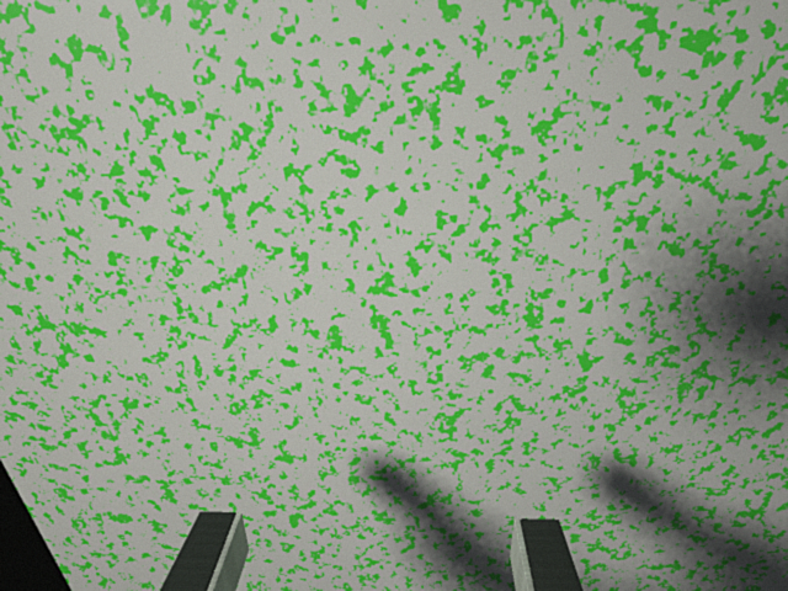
- left or right for pixel [779, 213]
Answer in a sentence.
- The answer is right.
- By how much, and which way, is pixel [466, 70] off to the side of the gripper? Roughly is fine. Tell me briefly.
- 2 cm right.
- How far off is pixel [118, 272] from the fingertips in each gripper direction? Roughly is fine. Reply in plain English.
- 8 cm left, 5 cm up and 5 cm forward from the fingertips.
